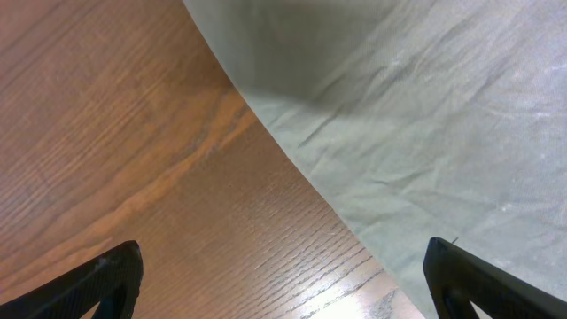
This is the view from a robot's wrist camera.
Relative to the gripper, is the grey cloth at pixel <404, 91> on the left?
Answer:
No.
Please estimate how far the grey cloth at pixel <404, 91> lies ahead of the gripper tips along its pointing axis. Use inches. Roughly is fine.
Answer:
5
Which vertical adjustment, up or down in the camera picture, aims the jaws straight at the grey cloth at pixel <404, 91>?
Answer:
up
